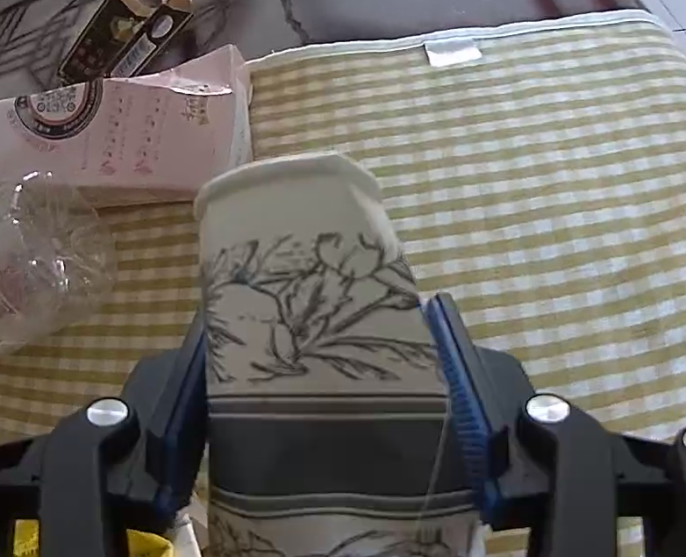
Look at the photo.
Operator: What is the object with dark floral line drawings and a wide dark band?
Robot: A paper cup
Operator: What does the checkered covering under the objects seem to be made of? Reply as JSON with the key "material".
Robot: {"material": "fabric"}
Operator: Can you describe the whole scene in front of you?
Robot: My two dark gripper fingers are on either side of a pale cup with a floral pattern and a dark band. Beneath it is a yellow-and-white checkered cloth. On the left are a pink package and a clear plastic item, with a small dark box lying behind them.
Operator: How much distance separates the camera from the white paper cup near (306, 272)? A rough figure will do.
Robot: 9 cm
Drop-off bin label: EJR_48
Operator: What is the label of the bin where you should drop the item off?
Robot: EJR_48
